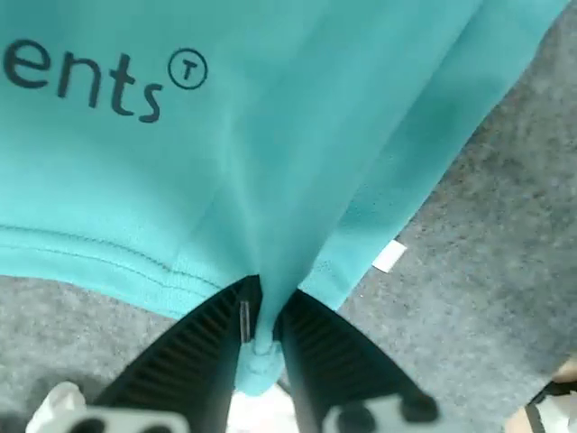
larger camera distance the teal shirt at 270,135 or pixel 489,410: pixel 489,410
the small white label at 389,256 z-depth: 171 millimeters
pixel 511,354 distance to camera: 207 millimeters
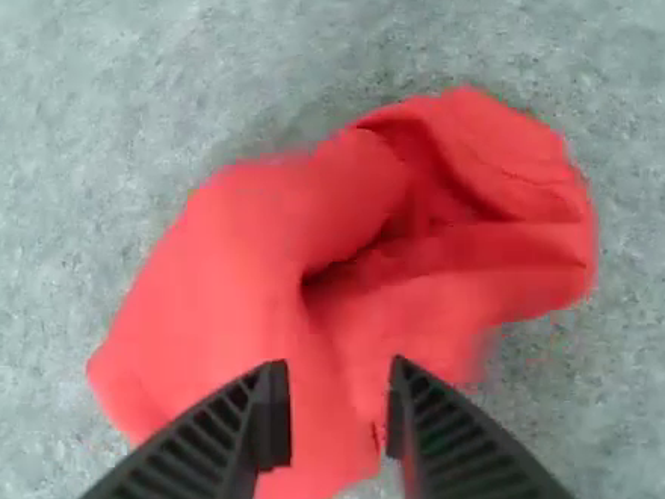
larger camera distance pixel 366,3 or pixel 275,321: pixel 366,3
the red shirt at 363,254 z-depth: 263 millimeters
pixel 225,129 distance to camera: 318 millimeters
